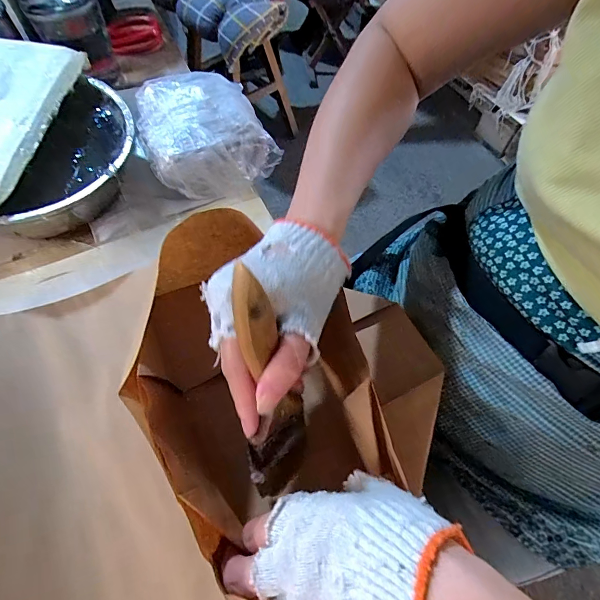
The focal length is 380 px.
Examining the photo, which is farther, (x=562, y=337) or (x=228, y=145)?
(x=228, y=145)

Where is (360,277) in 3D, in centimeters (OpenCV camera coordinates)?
(7.3, -2.7, 45.5)

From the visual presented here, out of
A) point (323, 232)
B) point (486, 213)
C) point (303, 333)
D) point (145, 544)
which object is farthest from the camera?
point (486, 213)

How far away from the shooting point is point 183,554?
27.5 cm

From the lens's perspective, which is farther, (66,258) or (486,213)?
(66,258)

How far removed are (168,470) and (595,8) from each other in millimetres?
320

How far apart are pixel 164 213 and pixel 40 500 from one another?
0.283 metres

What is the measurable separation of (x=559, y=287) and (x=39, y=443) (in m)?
0.395

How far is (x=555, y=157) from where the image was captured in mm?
202

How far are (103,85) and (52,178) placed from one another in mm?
125

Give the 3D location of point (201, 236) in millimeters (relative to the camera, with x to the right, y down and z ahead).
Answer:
(-80, -52, 309)

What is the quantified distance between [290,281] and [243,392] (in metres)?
0.072

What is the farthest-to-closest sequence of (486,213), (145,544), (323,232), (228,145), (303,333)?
(228,145) → (486,213) → (145,544) → (323,232) → (303,333)

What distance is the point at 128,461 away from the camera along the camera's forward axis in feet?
0.982

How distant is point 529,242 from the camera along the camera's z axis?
0.269 metres

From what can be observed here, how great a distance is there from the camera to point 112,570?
26.5cm

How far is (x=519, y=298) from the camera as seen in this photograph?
0.887 feet

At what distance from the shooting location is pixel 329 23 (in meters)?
1.389

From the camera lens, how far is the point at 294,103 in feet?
4.829

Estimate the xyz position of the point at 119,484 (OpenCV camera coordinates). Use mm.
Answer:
(-139, 142, 292)

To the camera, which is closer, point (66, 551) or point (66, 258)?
point (66, 551)

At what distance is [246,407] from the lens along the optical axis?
228 millimetres

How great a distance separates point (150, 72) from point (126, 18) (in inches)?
4.57
